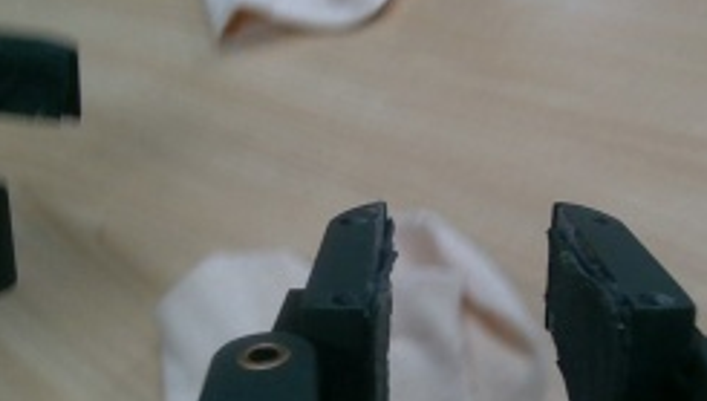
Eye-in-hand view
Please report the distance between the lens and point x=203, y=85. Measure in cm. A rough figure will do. 28
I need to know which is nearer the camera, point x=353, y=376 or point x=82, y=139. point x=353, y=376
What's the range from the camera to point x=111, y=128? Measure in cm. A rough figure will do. 27
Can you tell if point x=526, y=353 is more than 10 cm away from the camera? yes
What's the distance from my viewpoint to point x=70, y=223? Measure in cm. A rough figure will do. 24
